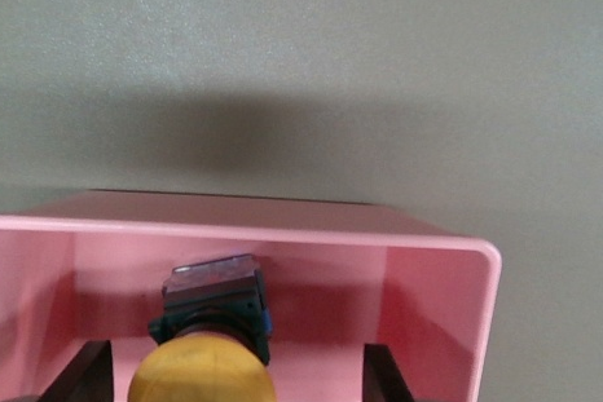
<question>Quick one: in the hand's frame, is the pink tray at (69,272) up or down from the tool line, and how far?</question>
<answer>2.1 cm up</answer>
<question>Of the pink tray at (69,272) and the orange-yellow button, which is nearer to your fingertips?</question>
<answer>The orange-yellow button</answer>
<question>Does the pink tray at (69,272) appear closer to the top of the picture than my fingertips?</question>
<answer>Yes</answer>
